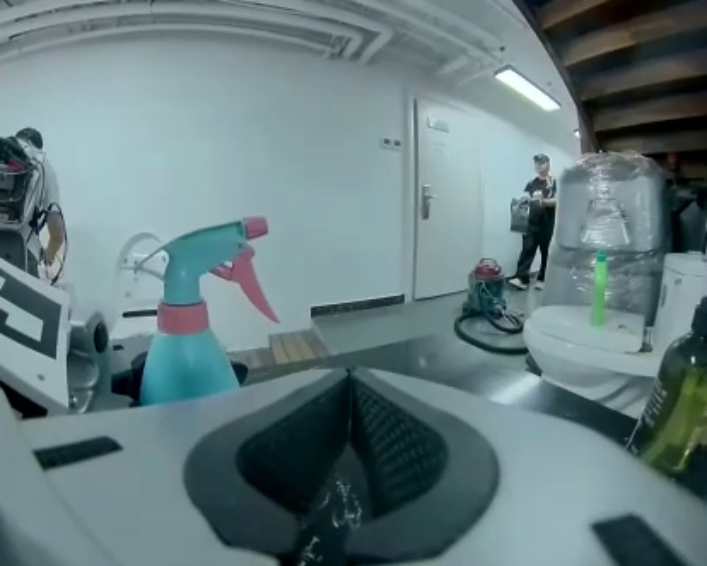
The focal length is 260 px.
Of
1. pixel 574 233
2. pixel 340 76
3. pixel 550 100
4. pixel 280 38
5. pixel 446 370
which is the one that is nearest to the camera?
pixel 446 370

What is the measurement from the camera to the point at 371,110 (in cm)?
193.3

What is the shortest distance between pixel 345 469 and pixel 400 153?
7.738ft

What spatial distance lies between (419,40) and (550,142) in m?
2.873

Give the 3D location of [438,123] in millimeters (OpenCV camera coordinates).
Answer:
(855, -1568, 2218)

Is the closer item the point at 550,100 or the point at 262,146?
the point at 262,146

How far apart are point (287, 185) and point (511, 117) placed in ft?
9.968

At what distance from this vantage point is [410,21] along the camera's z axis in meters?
1.277

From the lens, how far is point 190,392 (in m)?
0.137

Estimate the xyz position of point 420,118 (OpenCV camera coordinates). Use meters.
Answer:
(0.654, -1.555, 2.132)

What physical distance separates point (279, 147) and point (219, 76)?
730 mm

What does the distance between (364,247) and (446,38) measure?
1.927 m

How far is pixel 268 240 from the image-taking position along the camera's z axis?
185.1 centimetres

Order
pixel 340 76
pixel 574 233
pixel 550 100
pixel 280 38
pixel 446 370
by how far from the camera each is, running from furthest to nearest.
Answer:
1. pixel 550 100
2. pixel 340 76
3. pixel 280 38
4. pixel 574 233
5. pixel 446 370

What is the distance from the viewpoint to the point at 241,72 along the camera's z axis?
1.469 metres

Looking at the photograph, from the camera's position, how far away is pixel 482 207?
8.682 feet

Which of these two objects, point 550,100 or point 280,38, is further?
point 550,100

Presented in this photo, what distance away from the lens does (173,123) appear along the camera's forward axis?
1391mm

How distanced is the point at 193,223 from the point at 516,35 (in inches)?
123.82

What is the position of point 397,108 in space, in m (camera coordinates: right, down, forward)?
(0.401, -1.577, 2.020)

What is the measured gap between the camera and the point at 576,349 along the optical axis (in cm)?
64.6

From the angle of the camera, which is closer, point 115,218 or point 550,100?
point 115,218

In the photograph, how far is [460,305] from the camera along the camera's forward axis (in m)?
2.381
